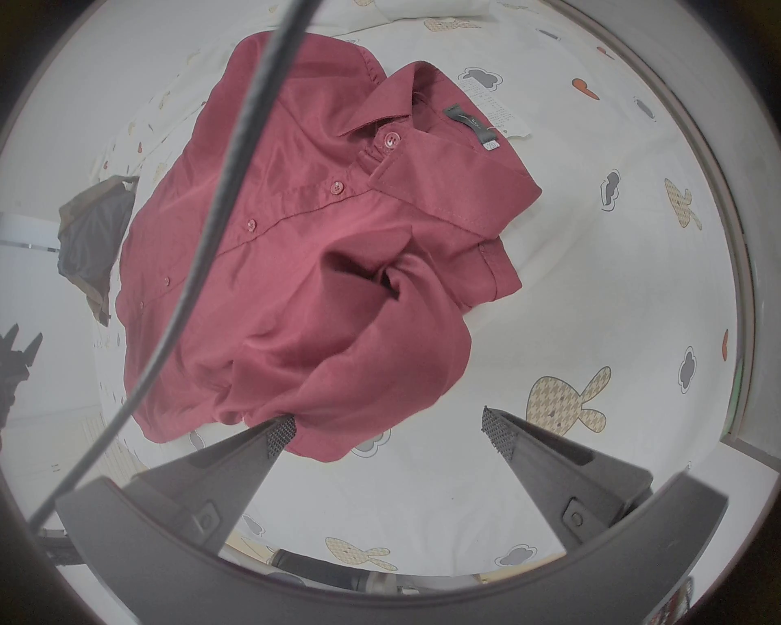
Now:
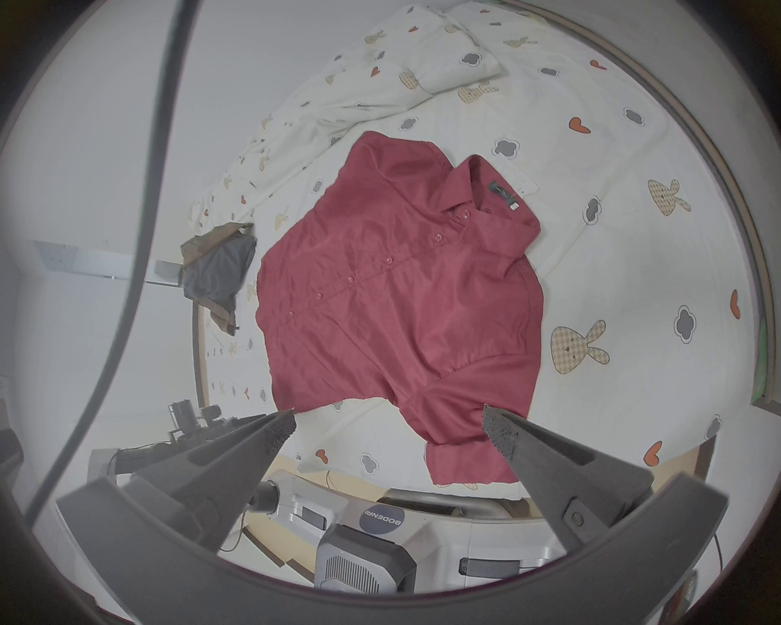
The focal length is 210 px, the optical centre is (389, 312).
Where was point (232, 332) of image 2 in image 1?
[105, 322]
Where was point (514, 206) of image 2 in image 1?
[490, 145]
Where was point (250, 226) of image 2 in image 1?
[136, 180]
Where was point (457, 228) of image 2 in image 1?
[370, 169]
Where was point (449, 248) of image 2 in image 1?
[354, 206]
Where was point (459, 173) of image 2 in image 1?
[394, 78]
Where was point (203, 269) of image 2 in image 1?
[75, 238]
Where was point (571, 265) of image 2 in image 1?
[576, 271]
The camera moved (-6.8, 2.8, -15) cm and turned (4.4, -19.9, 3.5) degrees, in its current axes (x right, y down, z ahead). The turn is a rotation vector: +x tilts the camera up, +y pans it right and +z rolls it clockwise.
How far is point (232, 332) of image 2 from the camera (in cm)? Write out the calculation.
In image 1: (105, 322)
Lens distortion: too large to triangulate
Depth ≈ 70.2 cm
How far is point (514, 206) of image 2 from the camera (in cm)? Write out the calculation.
In image 1: (490, 145)
Lens distortion: too large to triangulate
Depth ≈ 24.6 cm
